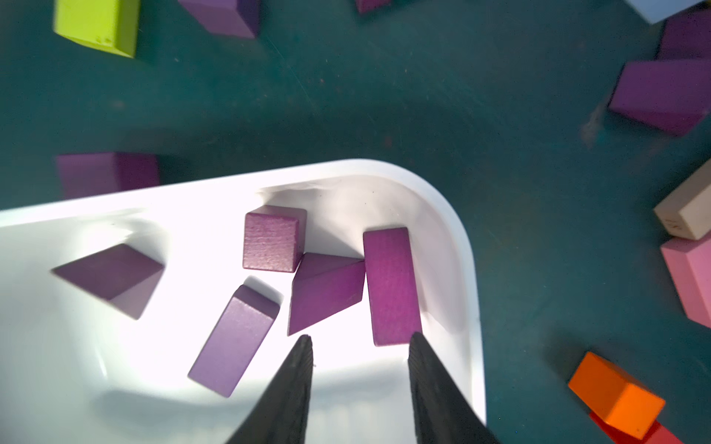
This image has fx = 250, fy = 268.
**Starting at the purple brick near x=228, y=352 in the picture, which horizontal direction leads away from the wooden block near x=613, y=393, right or left?**
left

**Would moving the gripper left in the camera's view bring it closer to the purple brick near x=228, y=352?**
yes

